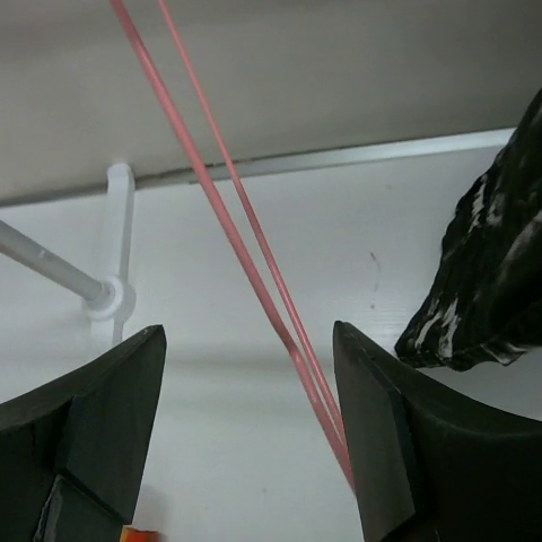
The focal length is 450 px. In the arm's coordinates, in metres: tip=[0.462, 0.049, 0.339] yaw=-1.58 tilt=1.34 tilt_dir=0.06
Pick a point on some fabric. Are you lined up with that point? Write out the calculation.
Fabric: pixel (529, 277)
Where the gripper would land if lowered vertically: (356, 434)
Gap right in the image ≈ 0.110 m
Gap up in the image ≈ 0.040 m
Image right, in the arm's axes = (cos(yaw), sin(yaw)) = (cos(-1.58), sin(-1.58)) = (-0.009, -1.000)
Image up, in the arm's axes = (-sin(yaw), cos(yaw)) = (1.000, -0.009)
Move = gap right × image right + gap up × image up = 0.110 × (-0.009, -1.000) + 0.040 × (1.000, -0.009) = (0.039, -0.110) m
New position = tip + move = (0.462, 0.049) + (0.039, -0.110) = (0.501, -0.061) m
Length of the move = √(0.039² + (-0.110)²) = 0.117 m
Lined up (within 0.02 m)? 0.117 ≥ 0.02, so no
